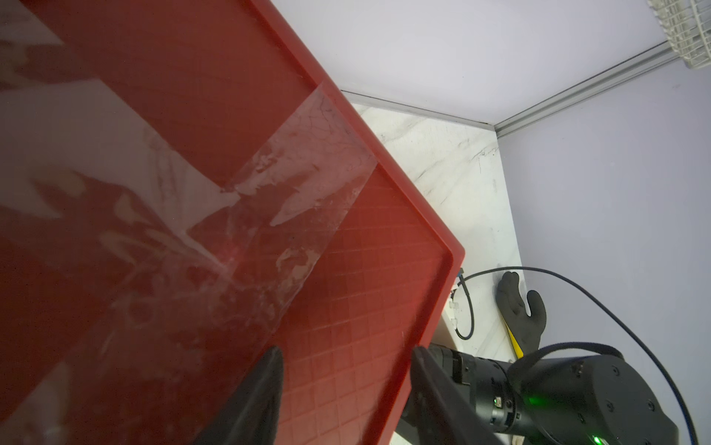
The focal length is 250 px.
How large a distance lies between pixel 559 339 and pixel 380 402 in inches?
28.49

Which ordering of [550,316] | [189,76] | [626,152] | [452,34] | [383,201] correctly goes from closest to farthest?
[189,76]
[383,201]
[452,34]
[626,152]
[550,316]

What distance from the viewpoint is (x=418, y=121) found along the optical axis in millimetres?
501

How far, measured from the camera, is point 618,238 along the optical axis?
0.518 m

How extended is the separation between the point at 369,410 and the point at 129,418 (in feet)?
0.285

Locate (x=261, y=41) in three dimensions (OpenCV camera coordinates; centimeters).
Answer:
(-4.0, -7.4, 11.1)

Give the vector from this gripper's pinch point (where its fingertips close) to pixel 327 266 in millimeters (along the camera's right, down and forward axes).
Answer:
(-10, -31, 16)

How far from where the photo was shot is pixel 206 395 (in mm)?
82

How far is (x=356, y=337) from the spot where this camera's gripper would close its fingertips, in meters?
0.018

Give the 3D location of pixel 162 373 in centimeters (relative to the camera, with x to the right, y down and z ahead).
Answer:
(-5.8, 4.5, 7.7)

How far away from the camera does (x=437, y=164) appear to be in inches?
20.06

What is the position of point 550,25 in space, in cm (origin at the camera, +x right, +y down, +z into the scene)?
(29.9, -27.0, 37.0)

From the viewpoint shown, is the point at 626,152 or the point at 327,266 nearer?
the point at 327,266

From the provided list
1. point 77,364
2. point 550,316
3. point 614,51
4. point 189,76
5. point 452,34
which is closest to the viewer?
point 77,364

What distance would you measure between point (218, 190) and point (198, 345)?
50 mm

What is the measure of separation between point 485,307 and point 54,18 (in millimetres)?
624

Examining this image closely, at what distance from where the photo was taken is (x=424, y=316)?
0.136 m

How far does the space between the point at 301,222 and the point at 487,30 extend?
420mm

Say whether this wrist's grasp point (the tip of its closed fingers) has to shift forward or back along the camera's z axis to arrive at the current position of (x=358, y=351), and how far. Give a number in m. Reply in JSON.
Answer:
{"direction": "forward", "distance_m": 0.017}

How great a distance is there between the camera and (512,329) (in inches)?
20.88

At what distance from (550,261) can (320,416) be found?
723 millimetres

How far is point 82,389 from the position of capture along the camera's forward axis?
68mm

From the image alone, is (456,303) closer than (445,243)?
No

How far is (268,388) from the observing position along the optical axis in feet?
0.261

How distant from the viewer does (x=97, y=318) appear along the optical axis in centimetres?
7.2

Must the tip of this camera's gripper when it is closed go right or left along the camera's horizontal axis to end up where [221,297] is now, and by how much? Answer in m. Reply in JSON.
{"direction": "left", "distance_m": 0.046}
